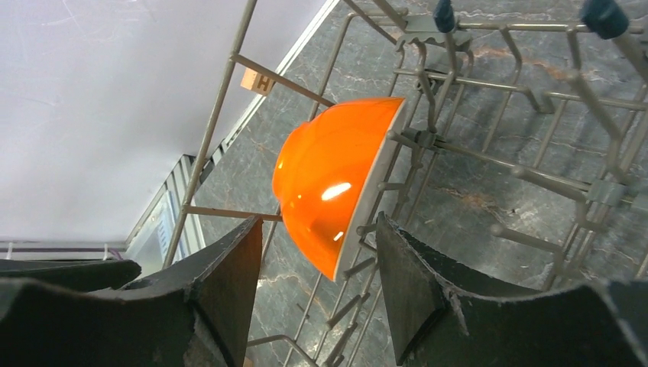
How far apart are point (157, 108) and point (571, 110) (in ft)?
1.597

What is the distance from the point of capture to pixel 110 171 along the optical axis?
537 millimetres

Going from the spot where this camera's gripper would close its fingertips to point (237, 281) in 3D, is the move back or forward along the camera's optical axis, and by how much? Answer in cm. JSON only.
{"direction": "back", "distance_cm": 4.5}

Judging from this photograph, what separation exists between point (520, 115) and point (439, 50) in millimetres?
85

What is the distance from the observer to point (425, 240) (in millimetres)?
260

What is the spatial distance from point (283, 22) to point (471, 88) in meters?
0.289

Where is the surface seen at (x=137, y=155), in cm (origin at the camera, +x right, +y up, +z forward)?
(-30.2, 4.7, 53.5)

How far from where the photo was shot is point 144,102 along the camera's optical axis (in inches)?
18.26

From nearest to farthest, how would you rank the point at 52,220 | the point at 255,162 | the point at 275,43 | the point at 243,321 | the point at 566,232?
the point at 243,321
the point at 566,232
the point at 255,162
the point at 275,43
the point at 52,220

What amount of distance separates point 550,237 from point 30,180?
2.121 feet

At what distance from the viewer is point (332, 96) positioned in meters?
0.351

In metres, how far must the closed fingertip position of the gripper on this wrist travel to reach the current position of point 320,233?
0.023

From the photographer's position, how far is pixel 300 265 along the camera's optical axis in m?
0.346

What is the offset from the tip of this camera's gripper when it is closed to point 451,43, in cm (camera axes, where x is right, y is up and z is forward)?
(7.1, 9.2, 2.7)

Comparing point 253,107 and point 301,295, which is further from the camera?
point 253,107

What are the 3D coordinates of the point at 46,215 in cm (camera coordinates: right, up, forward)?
(-46.8, -5.2, 55.5)

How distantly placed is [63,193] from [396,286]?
616 mm

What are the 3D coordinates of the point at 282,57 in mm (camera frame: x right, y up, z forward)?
(-59, 187, 485)

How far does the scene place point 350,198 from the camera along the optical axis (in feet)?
0.512

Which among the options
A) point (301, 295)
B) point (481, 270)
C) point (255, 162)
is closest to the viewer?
point (481, 270)

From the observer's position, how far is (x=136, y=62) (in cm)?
41.3

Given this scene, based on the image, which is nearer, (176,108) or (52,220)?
(176,108)

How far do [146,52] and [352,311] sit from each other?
1.277ft

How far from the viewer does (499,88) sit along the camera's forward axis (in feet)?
0.744

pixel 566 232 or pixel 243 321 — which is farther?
pixel 566 232

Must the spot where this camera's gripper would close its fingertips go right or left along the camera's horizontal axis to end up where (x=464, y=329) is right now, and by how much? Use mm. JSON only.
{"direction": "right", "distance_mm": 27}

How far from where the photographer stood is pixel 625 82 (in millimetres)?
192
